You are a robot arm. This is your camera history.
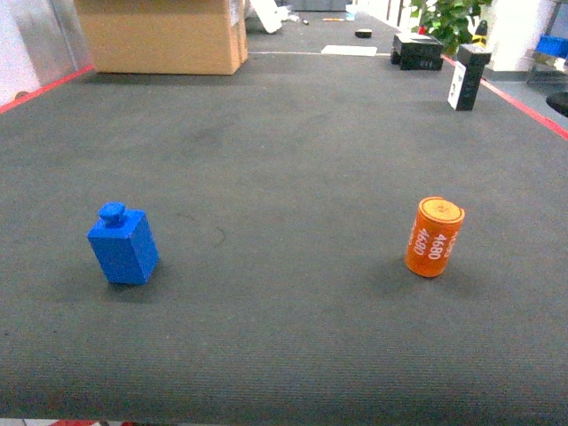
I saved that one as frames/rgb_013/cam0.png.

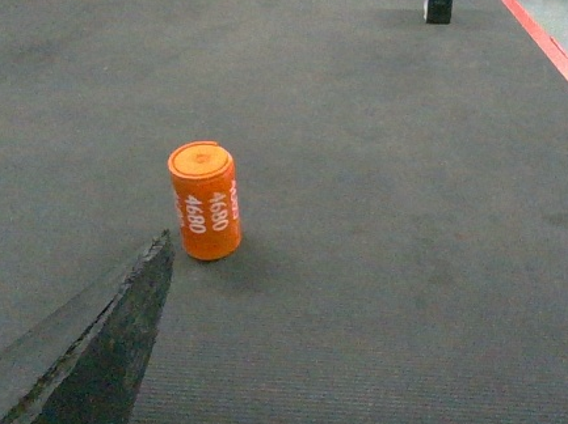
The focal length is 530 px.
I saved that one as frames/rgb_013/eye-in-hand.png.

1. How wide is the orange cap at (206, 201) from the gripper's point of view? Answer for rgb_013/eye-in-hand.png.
42 mm
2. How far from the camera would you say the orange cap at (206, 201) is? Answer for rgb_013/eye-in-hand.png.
367 mm
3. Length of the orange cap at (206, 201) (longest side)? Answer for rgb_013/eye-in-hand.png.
89 mm
